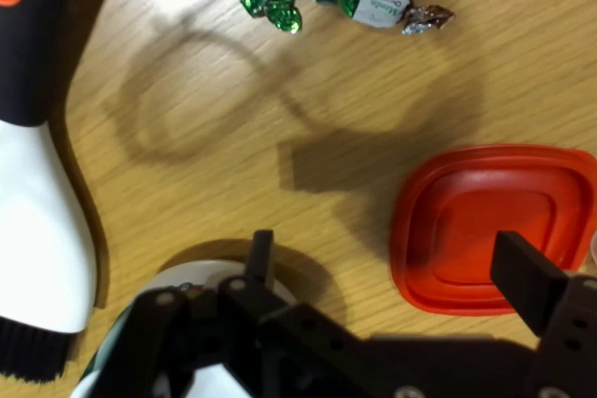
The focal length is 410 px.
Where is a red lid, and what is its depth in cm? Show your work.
Position in the image: (486, 189)
Endpoints: (391, 230), (593, 230)
Size in the image = 593 - 391 = 202 px
Physical size: about 11.7 cm
Depth = focal length * physical size / size in the image = 410 * 11.7 / 202 = 23.7 cm
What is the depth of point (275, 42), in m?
0.189
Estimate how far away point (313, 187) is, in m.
0.227
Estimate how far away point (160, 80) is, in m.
0.199
